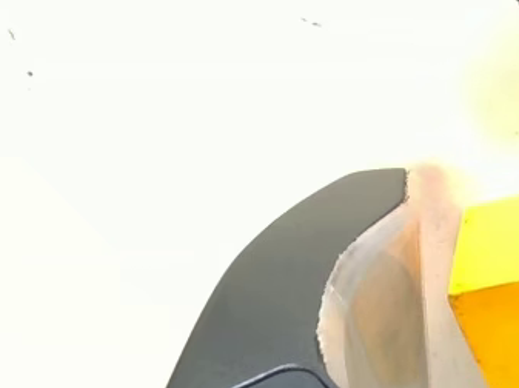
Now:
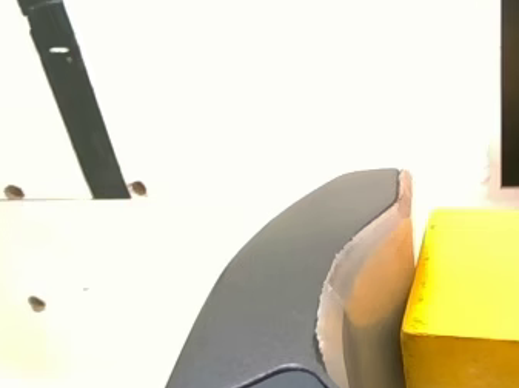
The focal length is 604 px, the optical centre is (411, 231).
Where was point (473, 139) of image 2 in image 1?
out of view
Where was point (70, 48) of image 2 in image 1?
out of view
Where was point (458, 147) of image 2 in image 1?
out of view
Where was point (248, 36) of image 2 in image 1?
out of view
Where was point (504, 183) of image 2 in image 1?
out of view
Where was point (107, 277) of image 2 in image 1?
out of view
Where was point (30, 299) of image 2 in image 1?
out of view
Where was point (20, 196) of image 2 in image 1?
out of view
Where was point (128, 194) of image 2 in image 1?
out of view
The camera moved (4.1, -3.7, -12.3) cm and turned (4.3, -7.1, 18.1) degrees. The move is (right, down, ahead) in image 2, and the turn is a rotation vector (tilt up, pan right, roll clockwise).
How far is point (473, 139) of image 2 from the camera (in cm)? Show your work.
In image 1: out of view, so can't triangulate
Depth by eye ≈ 24.4 cm
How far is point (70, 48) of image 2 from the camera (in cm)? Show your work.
In image 1: out of view, so can't triangulate
Depth by eye ≈ 24.5 cm
